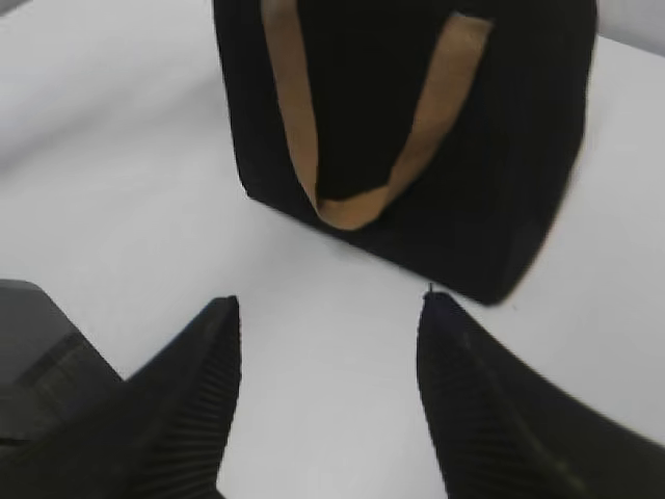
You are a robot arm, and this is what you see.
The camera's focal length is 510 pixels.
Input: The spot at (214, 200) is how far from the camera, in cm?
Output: 46.4 centimeters
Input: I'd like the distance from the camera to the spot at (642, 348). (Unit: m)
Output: 0.338 meters
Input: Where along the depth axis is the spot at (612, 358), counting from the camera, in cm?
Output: 33.7 centimeters
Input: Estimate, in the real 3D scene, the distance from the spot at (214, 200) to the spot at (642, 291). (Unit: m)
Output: 0.349 meters
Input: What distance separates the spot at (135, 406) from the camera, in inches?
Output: 2.9 inches
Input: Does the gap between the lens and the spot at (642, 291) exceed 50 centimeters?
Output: No
